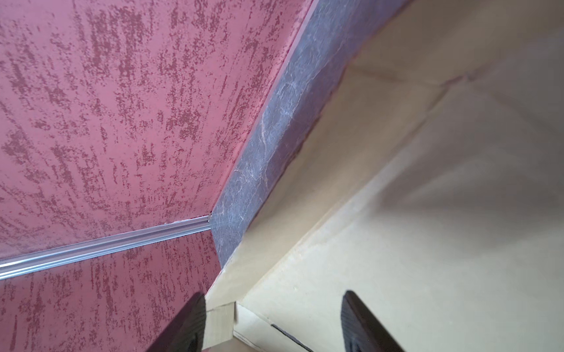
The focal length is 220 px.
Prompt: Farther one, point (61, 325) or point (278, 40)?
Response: Point (61, 325).

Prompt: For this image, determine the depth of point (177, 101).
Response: 12.4in.

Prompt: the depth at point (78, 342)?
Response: 18.8in.

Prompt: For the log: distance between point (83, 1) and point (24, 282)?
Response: 25.3in.

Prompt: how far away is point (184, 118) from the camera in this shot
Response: 13.7in.

